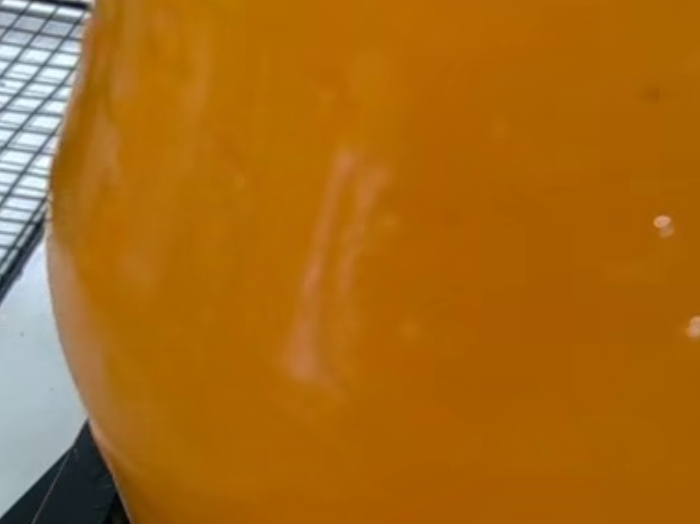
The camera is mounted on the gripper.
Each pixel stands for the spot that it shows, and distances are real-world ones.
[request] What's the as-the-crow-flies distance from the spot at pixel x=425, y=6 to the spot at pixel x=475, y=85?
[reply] 0.5 cm
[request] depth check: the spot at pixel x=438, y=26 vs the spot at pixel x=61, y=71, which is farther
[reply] the spot at pixel x=61, y=71
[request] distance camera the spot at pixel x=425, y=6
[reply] 4.3 cm
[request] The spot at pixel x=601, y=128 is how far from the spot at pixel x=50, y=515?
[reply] 5.6 cm
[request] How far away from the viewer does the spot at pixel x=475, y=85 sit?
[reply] 4.3 cm
